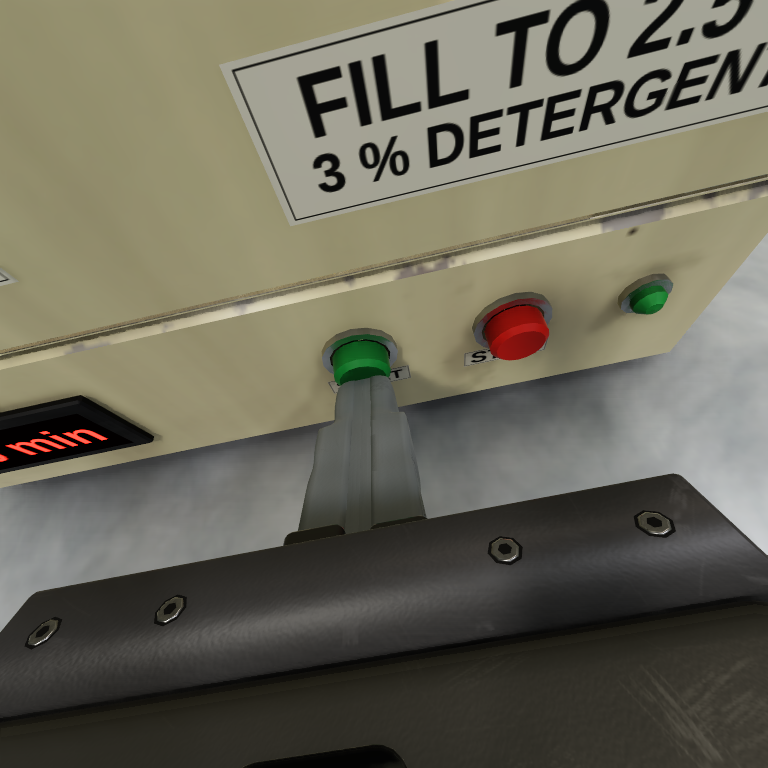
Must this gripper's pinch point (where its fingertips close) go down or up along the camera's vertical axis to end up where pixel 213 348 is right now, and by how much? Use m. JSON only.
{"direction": "up", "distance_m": 0.019}

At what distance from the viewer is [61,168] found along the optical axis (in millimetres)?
85

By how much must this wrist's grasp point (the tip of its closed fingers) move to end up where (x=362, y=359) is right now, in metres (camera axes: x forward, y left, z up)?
(-0.010, 0.002, 0.015)

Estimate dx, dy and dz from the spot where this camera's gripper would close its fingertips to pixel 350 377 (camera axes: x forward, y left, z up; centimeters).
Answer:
(-0.5, 0.7, 0.9)

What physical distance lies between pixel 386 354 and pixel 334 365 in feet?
0.066

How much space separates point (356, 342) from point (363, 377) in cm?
1.3

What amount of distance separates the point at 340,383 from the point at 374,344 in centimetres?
2.0

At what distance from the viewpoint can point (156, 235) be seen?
101mm

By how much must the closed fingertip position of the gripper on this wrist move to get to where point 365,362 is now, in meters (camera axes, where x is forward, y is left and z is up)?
(-0.010, 0.001, 0.014)

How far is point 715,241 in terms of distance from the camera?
0.132 metres

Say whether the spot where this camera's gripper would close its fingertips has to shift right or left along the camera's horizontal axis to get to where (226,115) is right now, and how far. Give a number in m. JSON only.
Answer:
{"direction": "left", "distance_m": 0.026}

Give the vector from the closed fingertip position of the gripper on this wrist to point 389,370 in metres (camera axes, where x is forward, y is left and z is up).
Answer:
(-0.002, -0.008, 0.012)

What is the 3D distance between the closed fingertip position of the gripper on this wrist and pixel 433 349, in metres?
0.035

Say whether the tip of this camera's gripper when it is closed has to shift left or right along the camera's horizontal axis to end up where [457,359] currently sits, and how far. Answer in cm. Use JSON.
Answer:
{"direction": "right", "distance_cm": 3.8}

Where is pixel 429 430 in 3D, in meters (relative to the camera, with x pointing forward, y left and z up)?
(0.211, -0.024, -0.025)

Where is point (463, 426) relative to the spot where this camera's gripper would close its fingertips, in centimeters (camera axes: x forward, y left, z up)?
(5.6, -4.8, -1.6)

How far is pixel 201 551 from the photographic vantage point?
0.199 meters

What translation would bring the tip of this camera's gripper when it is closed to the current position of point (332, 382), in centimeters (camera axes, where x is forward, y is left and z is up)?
(2.0, 1.7, 0.7)

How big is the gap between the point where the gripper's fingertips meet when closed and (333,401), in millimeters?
40

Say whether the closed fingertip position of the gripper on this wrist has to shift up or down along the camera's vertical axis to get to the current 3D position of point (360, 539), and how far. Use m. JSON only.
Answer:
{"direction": "down", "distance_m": 0.018}
